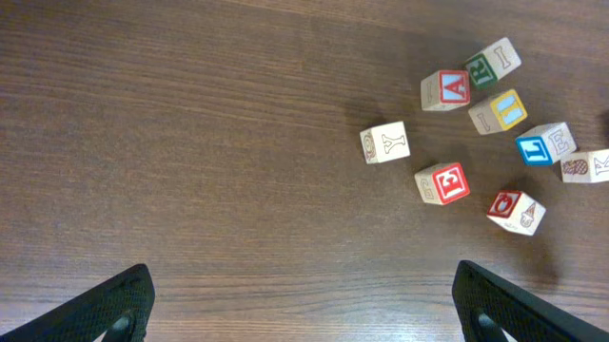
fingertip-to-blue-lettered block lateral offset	right: 225 mm
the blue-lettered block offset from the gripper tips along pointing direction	199 mm
